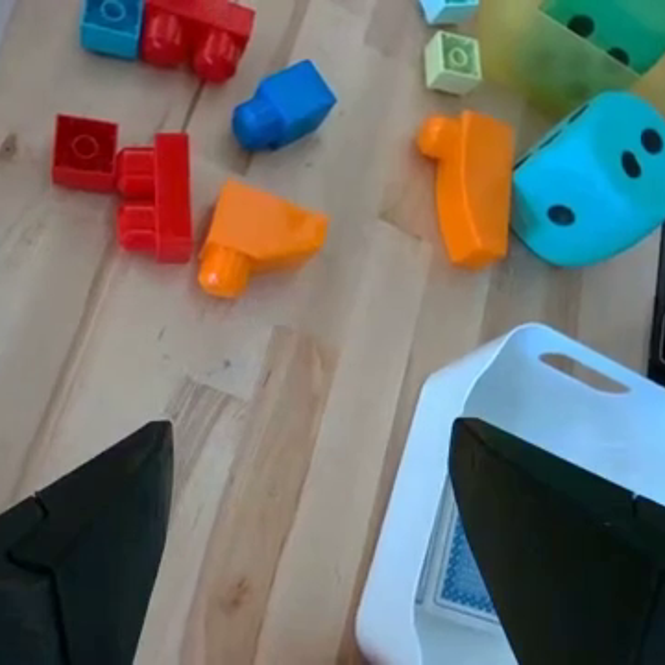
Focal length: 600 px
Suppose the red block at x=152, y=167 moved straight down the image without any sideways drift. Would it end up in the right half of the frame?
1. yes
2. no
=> 2. no
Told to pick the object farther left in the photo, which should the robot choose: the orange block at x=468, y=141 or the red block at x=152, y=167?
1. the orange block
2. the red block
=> 2. the red block
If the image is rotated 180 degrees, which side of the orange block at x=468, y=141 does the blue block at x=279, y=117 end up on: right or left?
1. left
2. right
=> 2. right
